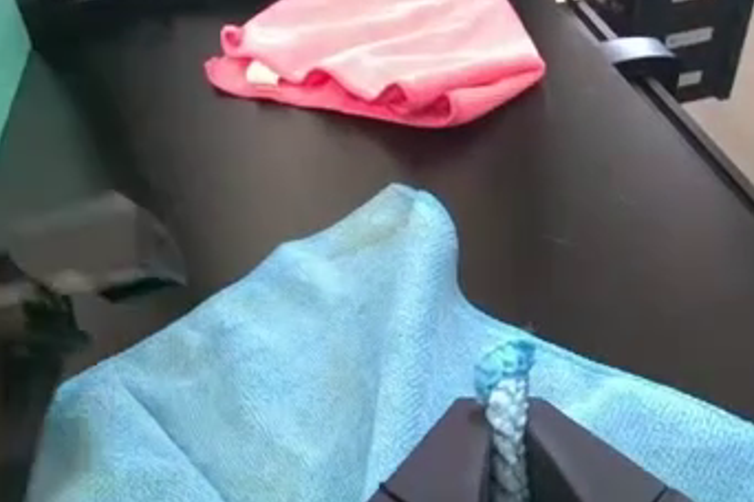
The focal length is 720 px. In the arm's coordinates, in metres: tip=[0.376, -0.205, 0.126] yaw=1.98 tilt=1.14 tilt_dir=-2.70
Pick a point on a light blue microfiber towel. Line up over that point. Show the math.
Light blue microfiber towel: at (367, 415)
Where the gripper would land: below the picture
Error right in the picture ≈ -0.044 m
Error up in the picture ≈ 0.097 m
Picture right, in the arm's axes = (cos(yaw), sin(yaw)) = (cos(1.98), sin(1.98)) = (-0.398, 0.917)
Picture up, in the arm's axes = (-sin(yaw), cos(yaw)) = (-0.917, -0.398)
Move = error right × picture right + error up × picture up = -0.044 × (-0.398, 0.917) + 0.097 × (-0.917, -0.398) = (-0.071, -0.079) m
New position = tip + move = (0.376, -0.205) + (-0.071, -0.079) = (0.305, -0.284) m
Distance to move = √((-0.071)² + (-0.079)²) = 0.106 m
Lined up to begin with (within 0.02 m)? 0.106 ≥ 0.02, so no
